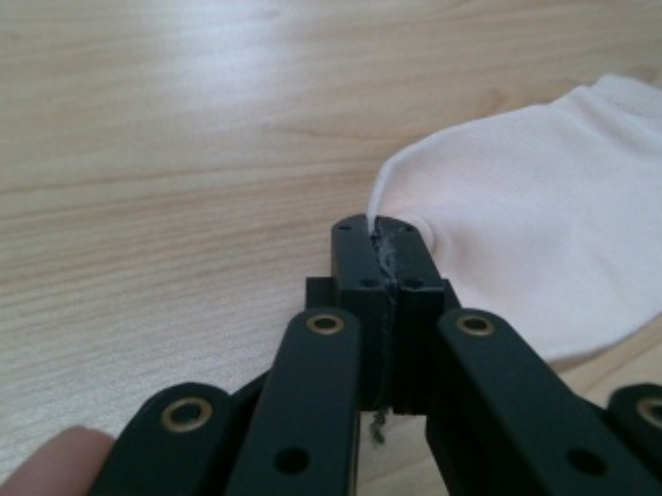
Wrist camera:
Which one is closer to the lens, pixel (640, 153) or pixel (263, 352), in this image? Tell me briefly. Pixel (263, 352), I think.
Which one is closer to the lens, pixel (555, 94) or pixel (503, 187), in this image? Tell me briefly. Pixel (503, 187), I think.
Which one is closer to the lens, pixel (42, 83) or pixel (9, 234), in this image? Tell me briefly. Pixel (9, 234), I think.
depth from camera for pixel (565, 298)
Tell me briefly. Estimated at 0.127 meters.
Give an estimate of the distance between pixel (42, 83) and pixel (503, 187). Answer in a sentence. My estimate is 0.152 meters.
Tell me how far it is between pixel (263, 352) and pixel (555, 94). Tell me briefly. Around 0.162 meters, point to point.
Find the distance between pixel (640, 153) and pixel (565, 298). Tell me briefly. Just about 0.087 meters.
